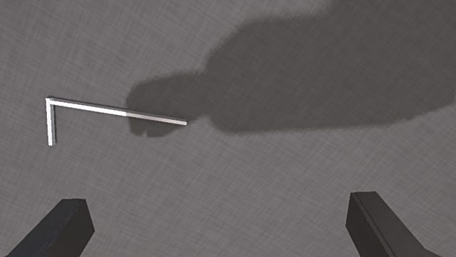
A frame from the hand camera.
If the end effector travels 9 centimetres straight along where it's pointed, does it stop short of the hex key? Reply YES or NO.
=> NO
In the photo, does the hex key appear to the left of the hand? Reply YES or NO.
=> YES
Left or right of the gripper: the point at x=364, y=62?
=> Right, as far as I can tell.
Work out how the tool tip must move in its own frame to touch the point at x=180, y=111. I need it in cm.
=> 2.6 centimetres left, 1.6 centimetres up and 7.2 centimetres forward to get there.
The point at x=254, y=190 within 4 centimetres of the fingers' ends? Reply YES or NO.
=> NO
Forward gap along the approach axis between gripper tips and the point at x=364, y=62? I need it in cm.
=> 7.8 centimetres more.
